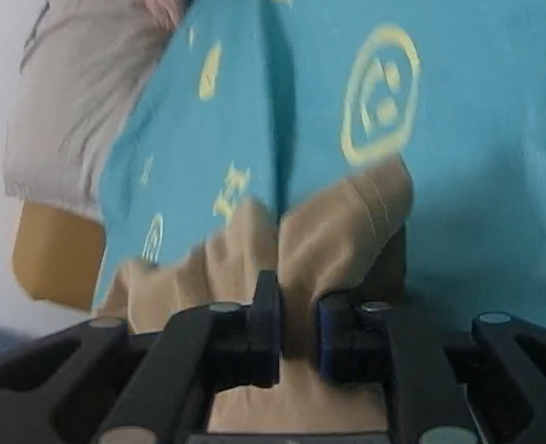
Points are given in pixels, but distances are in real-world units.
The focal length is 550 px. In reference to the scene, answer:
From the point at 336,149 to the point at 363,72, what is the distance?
44mm

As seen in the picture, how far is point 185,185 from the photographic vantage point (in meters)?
0.52

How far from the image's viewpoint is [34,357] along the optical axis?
80mm

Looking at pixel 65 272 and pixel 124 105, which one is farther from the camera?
pixel 65 272

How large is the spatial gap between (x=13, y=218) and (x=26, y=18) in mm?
433

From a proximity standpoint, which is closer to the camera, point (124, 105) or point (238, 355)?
point (238, 355)

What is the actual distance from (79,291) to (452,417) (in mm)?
1072

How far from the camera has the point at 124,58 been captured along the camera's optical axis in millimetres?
835

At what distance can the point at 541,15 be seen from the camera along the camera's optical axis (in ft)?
0.51

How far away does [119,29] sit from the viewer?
82.9cm

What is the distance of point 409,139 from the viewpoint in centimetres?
23.2

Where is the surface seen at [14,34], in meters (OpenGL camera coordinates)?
(-0.535, 0.369, -0.983)

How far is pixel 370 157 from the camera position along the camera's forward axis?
0.26m

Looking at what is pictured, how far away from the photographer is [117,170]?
79.6 centimetres

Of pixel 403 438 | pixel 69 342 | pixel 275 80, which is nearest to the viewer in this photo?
pixel 403 438

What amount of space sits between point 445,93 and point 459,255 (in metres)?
0.07

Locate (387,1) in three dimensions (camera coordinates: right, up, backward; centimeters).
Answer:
(6.0, 11.4, -26.4)

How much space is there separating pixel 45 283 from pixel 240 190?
0.81m

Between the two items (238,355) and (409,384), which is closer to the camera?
(409,384)

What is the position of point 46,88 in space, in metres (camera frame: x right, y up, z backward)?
(-0.393, 0.221, -0.868)

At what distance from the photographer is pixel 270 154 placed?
0.34m

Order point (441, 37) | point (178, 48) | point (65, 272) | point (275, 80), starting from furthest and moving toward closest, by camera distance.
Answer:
point (65, 272)
point (178, 48)
point (275, 80)
point (441, 37)

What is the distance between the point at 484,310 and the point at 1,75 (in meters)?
1.10
